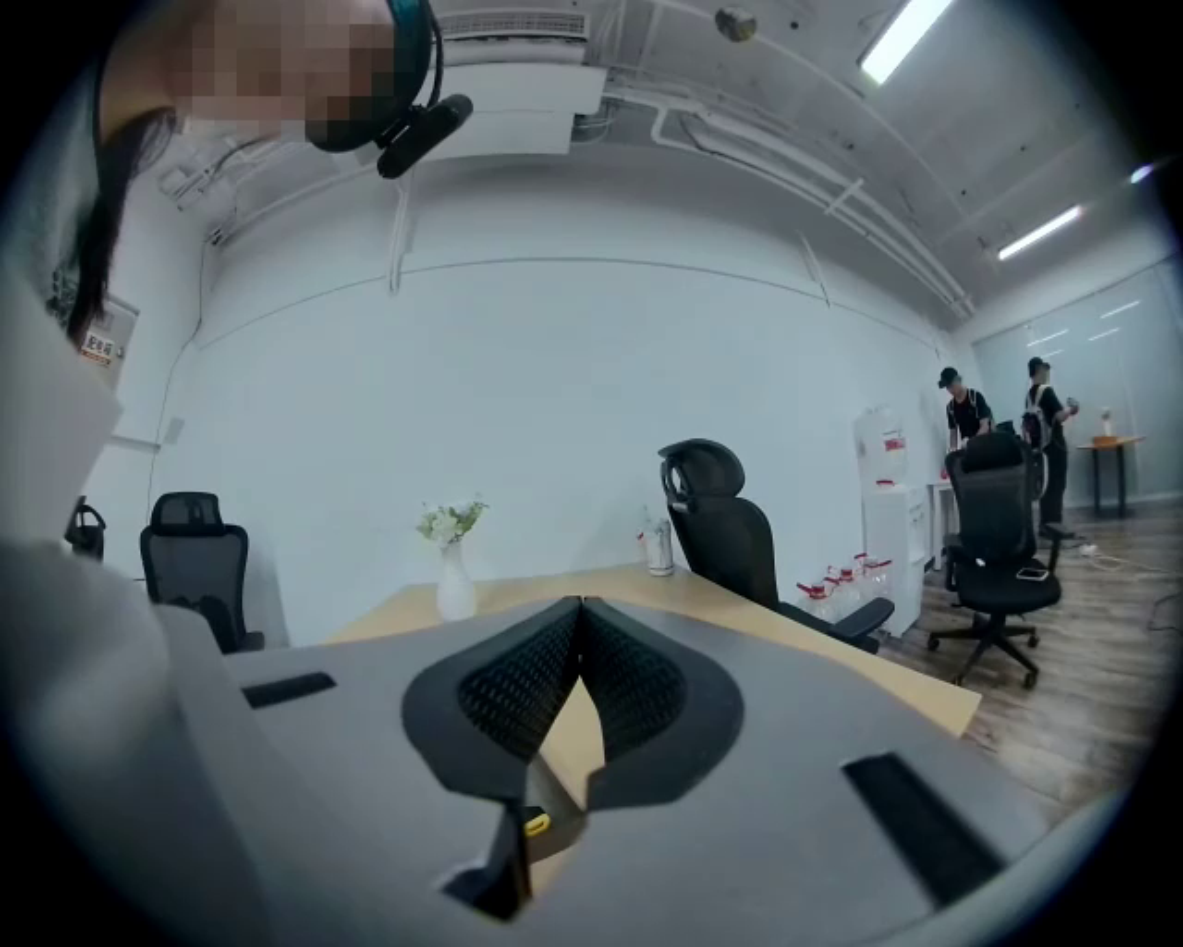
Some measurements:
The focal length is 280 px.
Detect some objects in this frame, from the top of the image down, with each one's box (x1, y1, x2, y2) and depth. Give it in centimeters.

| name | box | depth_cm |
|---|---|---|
| black office chair | [658, 438, 895, 653] | 62.8 |
| white flower vase | [436, 542, 475, 621] | 60.4 |
| plastic water jug | [797, 583, 834, 621] | 94.9 |
| plastic water jug | [813, 586, 843, 623] | 89.4 |

